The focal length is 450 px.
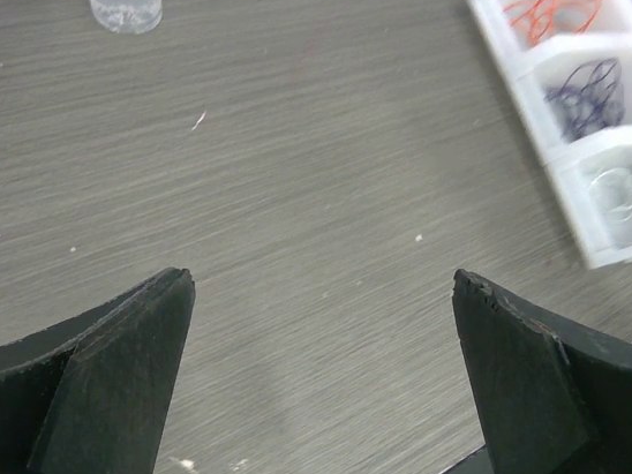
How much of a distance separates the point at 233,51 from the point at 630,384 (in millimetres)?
471

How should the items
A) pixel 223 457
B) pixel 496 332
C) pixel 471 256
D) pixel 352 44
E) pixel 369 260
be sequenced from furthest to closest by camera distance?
pixel 352 44 → pixel 471 256 → pixel 369 260 → pixel 223 457 → pixel 496 332

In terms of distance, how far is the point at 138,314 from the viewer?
108mm

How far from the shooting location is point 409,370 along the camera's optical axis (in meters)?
0.40

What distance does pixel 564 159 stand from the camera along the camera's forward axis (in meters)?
0.46

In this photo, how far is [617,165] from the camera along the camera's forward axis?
0.51m

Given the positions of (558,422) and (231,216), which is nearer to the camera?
(558,422)

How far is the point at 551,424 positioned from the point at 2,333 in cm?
36.9

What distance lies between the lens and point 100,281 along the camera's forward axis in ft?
1.18

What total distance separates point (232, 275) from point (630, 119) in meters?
0.52

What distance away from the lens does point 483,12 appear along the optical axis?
1.733 feet

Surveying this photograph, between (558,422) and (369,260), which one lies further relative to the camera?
(369,260)

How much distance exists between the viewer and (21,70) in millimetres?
402

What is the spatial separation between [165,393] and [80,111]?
357 millimetres

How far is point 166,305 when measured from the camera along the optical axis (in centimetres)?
12.7

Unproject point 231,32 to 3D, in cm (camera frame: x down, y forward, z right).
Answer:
(-21.4, 47.0, -8.9)

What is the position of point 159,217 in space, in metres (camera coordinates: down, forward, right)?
(-0.017, 0.388, -0.132)

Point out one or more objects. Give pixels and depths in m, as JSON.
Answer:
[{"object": "tray", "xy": [517, 55], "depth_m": 0.501}]
